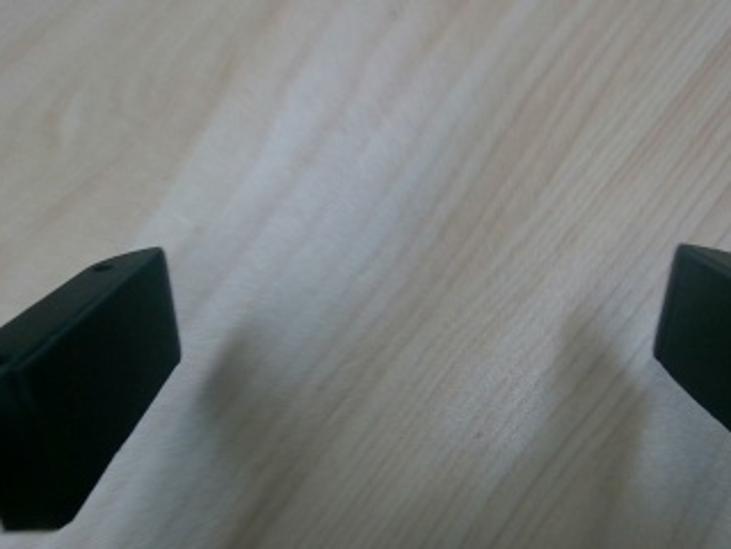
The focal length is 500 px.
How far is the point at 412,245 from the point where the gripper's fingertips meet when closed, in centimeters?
0.7

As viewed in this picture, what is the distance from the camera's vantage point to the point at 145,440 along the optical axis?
10.2 cm

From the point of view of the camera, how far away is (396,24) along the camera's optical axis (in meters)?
0.137

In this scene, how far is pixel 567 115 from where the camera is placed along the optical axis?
12.4cm

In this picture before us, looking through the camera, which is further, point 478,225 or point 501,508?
point 478,225

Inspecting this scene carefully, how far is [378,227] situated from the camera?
0.116m

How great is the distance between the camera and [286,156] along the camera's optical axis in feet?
0.405

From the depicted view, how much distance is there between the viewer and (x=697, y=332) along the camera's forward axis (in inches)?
3.06

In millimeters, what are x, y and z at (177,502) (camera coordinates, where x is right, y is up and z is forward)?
(-37, -44, 98)

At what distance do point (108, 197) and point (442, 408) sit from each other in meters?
0.093

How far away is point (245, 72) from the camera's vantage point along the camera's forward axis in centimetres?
13.3

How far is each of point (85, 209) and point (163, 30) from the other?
57 mm

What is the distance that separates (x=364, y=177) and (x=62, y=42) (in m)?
0.095

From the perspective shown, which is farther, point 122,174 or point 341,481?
point 122,174

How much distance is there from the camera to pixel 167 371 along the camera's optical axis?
0.087 metres

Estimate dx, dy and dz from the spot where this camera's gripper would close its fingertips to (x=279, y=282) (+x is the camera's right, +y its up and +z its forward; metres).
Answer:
(-0.028, -0.006, 0.005)

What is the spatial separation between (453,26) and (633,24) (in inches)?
1.97

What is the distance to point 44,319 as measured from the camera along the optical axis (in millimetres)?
65

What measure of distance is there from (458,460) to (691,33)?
0.130 m

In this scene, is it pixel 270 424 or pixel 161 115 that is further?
pixel 161 115

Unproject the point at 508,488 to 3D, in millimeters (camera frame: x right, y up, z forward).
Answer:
(28, -42, 95)

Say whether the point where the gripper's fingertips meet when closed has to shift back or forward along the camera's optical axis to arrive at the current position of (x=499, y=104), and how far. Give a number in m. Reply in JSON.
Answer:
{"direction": "forward", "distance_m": 0.018}

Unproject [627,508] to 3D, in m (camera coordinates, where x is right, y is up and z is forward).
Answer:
(0.050, -0.045, 0.093)

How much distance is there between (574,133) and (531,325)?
0.170ft

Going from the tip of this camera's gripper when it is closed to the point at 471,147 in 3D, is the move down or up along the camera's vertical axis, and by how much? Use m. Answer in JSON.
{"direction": "up", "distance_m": 0.027}
